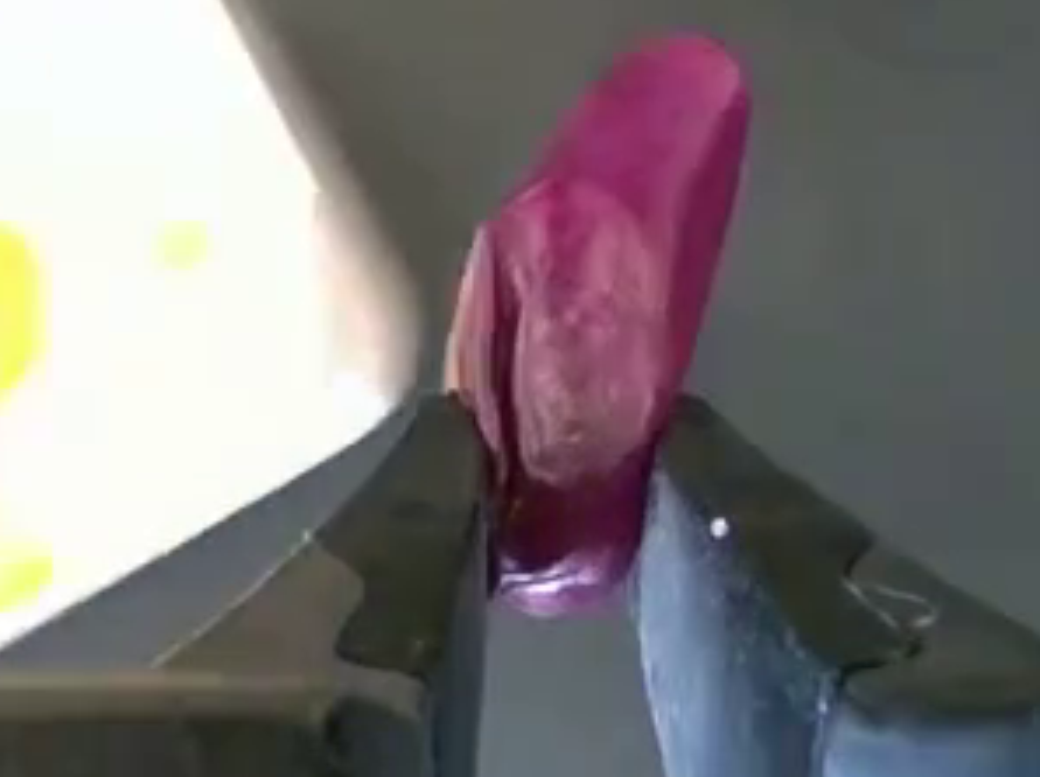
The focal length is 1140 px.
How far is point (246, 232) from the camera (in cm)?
22.0
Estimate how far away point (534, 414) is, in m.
0.093
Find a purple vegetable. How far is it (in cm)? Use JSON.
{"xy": [590, 271], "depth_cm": 9.5}
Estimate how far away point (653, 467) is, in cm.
9.2
